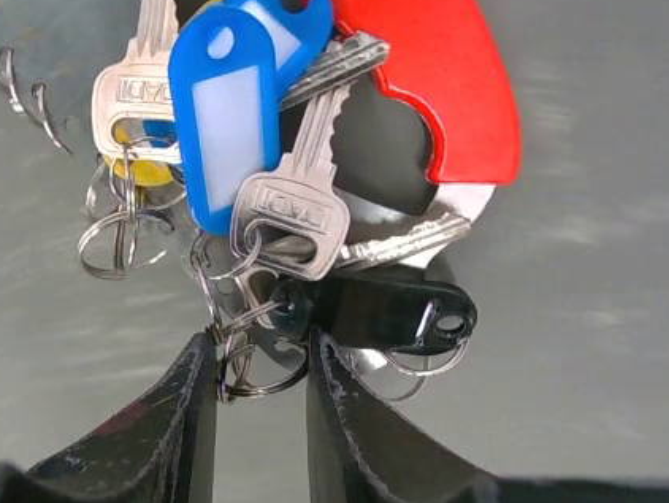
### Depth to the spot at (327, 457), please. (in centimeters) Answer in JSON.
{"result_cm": 10.0}

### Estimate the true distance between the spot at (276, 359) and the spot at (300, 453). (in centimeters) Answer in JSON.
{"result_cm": 4.8}

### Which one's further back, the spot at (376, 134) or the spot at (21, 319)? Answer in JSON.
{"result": "spot at (21, 319)"}

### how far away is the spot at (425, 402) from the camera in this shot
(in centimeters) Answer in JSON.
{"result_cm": 17.3}

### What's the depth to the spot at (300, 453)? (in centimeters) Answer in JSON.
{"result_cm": 18.3}

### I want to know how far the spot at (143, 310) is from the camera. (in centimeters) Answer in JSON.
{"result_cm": 17.2}

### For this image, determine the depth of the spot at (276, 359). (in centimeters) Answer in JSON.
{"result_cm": 14.9}

